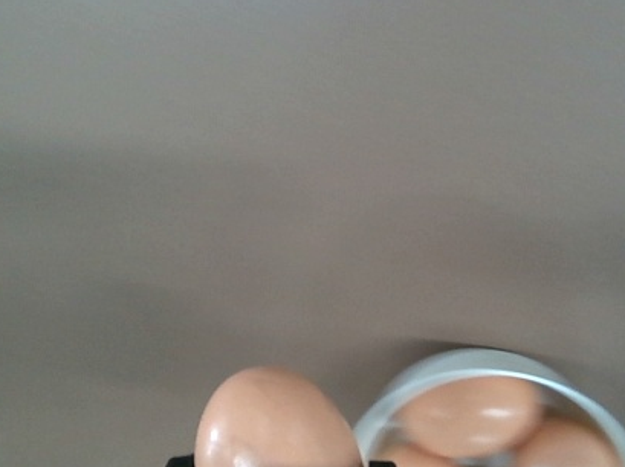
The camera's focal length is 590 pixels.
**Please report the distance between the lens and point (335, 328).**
27.9cm

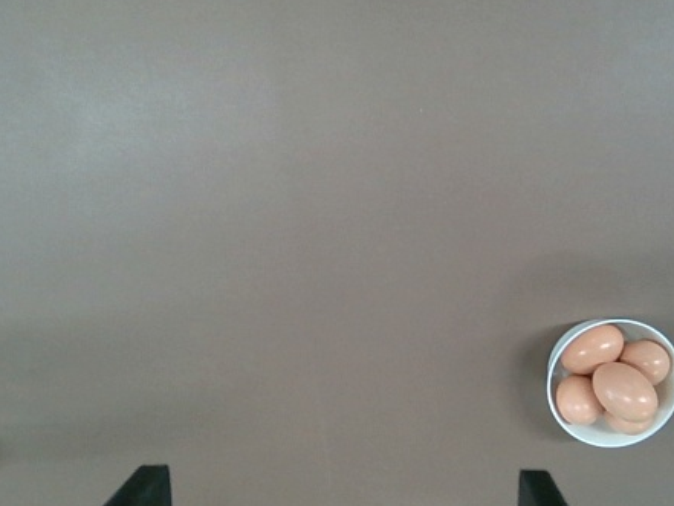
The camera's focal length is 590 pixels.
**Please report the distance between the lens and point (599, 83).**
49.7cm

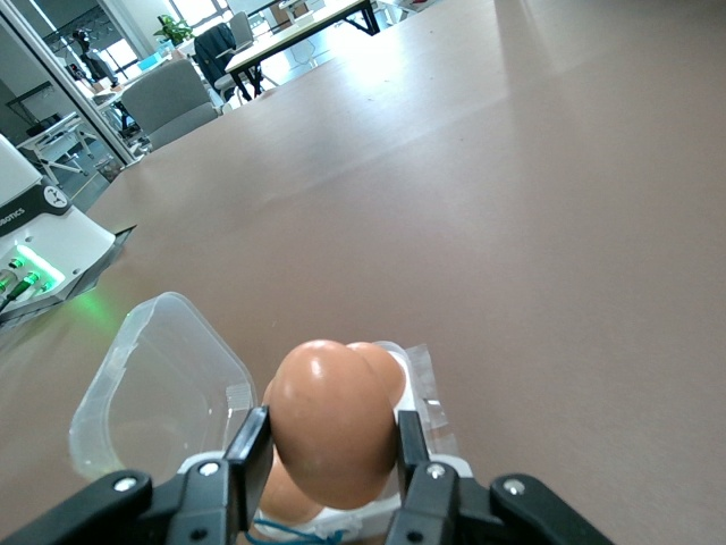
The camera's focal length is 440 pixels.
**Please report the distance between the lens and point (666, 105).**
39.6cm

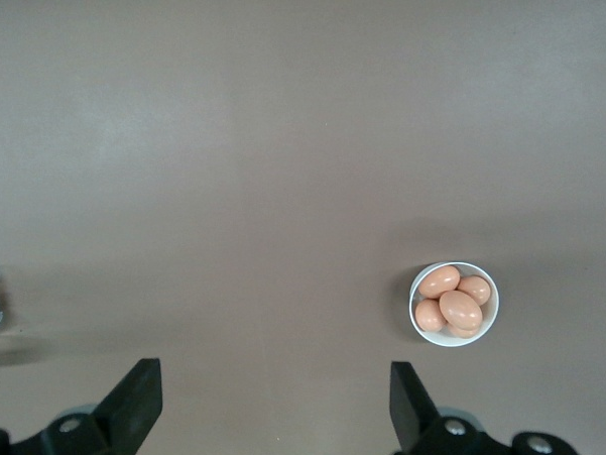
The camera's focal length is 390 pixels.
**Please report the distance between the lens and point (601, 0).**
48.2cm

